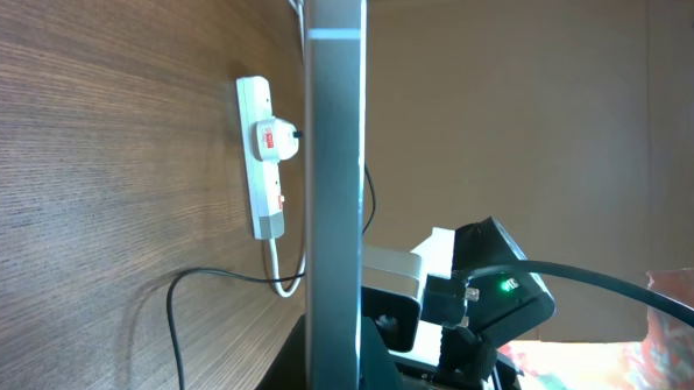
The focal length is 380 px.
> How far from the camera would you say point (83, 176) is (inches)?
I'd say 9.4 inches.
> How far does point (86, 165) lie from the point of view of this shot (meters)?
Roughly 0.243 meters.
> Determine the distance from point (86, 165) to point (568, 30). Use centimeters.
Roughly 82.9 centimeters in a straight line.
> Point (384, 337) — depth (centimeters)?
The camera is 16.8 centimeters from point (384, 337).
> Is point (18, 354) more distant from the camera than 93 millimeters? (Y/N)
Y
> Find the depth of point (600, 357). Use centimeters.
Around 204.9 centimeters.
